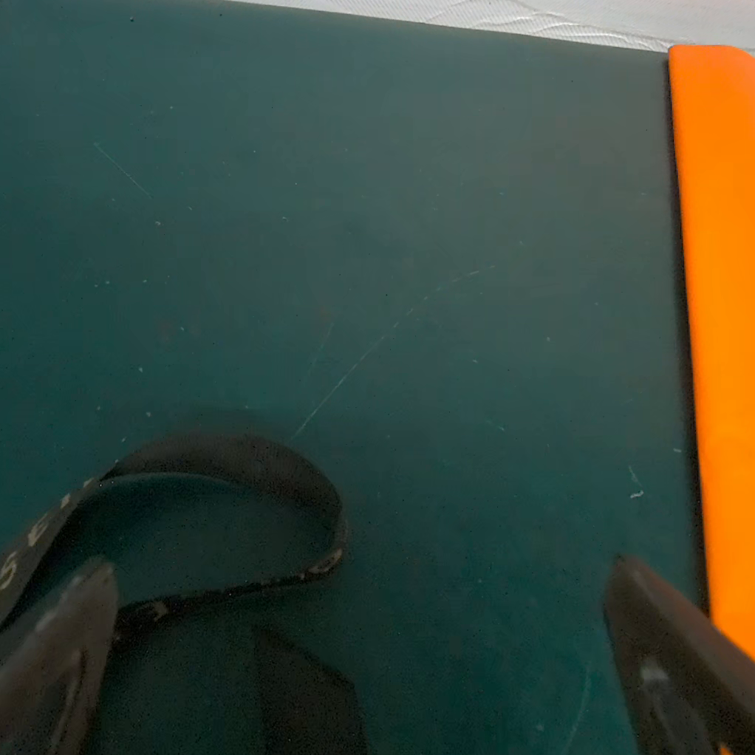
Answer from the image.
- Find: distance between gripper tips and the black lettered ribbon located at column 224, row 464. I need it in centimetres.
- 8.4 centimetres
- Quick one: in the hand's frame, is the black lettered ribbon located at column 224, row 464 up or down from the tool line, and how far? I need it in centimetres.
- down: 3.0 centimetres
